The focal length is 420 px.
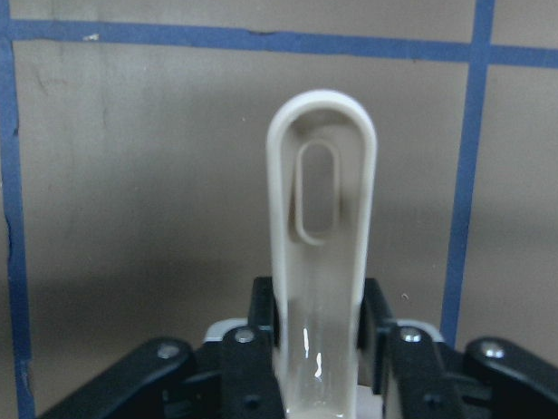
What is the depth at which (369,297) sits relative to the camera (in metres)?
0.137

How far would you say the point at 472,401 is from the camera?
7.6 centimetres

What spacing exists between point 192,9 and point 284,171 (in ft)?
0.366

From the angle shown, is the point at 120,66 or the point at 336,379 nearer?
the point at 336,379

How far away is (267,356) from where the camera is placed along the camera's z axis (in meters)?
0.097

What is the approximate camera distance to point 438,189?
22.4cm

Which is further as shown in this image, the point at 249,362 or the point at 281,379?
the point at 281,379

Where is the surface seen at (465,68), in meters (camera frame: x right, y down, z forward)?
(0.095, -0.072, 0.213)

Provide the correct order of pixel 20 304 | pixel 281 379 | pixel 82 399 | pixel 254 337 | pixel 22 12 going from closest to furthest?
pixel 82 399 < pixel 254 337 < pixel 281 379 < pixel 22 12 < pixel 20 304

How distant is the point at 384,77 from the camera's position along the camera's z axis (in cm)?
21.4

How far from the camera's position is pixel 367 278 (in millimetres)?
154

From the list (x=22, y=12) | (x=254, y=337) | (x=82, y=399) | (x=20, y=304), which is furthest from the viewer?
(x=20, y=304)

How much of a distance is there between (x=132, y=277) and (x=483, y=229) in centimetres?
19.2

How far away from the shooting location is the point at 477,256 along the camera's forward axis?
23.1 centimetres

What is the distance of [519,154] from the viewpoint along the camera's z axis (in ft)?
0.725

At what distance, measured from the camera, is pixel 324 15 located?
209mm

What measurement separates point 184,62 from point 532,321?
0.237 meters

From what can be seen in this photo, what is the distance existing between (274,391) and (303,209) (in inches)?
5.78

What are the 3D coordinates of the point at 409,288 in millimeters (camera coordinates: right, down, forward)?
(73, 44, 234)

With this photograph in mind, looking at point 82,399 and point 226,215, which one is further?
point 226,215

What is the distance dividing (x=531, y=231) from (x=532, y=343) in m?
0.066

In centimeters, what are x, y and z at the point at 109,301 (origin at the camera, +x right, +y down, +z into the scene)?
(-9.3, 5.0, 23.5)

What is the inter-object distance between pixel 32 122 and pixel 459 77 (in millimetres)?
219
